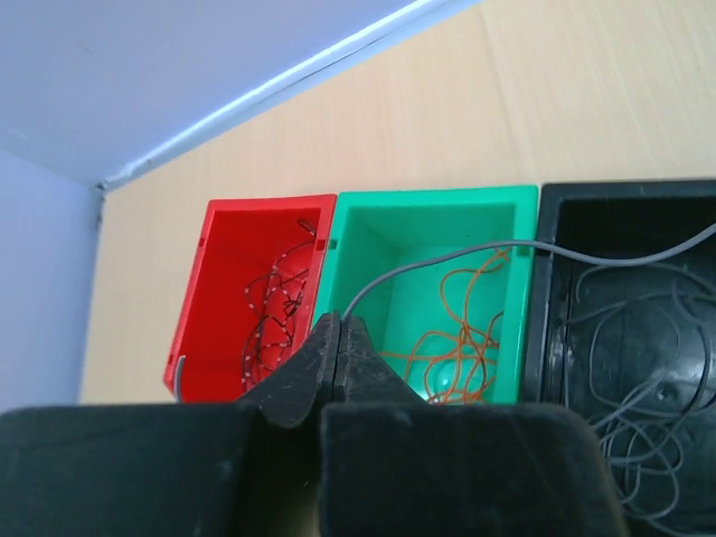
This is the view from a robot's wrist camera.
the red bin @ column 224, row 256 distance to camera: 34.0 centimeters.
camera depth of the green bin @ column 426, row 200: 24.9 centimeters.
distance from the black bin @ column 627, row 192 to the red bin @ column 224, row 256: 27.0 centimeters.
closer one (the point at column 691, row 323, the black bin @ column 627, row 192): The black bin @ column 627, row 192.
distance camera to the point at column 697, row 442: 21.8 centimeters.
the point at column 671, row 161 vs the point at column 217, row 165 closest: The point at column 671, row 161.
